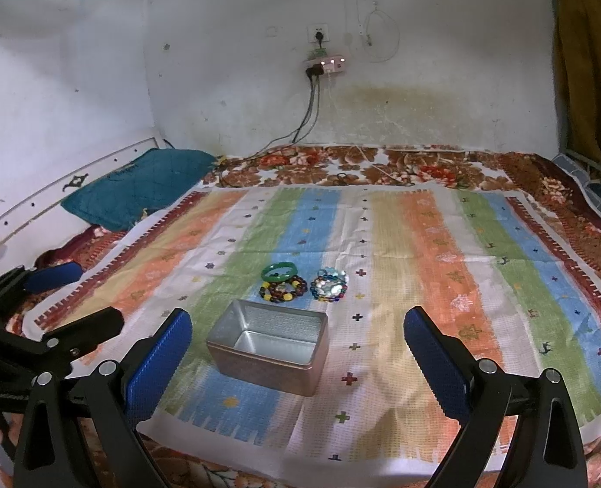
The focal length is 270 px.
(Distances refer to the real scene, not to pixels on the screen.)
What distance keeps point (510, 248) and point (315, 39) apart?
3.417 feet

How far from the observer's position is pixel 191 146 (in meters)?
1.279

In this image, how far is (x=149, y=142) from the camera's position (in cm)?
120.1

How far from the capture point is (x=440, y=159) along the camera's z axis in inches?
36.88

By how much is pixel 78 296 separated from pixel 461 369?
0.738 metres

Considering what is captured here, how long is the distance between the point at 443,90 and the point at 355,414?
116.2 centimetres

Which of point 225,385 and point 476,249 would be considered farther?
point 476,249

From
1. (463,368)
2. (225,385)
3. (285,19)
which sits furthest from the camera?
(285,19)

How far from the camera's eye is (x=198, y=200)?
952mm

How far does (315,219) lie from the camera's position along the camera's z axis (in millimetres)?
714

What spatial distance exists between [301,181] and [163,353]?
939 millimetres

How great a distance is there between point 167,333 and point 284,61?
1197mm

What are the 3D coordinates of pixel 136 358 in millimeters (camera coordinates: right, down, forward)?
(-56, 39, 72)

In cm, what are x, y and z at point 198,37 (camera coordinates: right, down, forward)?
(-50.7, -102.2, 95.5)

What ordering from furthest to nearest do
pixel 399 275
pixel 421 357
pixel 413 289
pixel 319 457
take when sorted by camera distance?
pixel 399 275 → pixel 413 289 → pixel 319 457 → pixel 421 357

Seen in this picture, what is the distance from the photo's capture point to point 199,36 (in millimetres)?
955

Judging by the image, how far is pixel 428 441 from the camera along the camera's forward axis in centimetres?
21.1

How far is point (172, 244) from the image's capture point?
67.1 cm

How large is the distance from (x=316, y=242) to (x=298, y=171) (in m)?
0.518

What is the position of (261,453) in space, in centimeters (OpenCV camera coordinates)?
(-4.3, 22.5, 21.8)

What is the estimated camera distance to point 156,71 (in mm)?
1090

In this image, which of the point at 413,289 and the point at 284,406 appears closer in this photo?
the point at 284,406

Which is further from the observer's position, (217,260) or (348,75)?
(348,75)
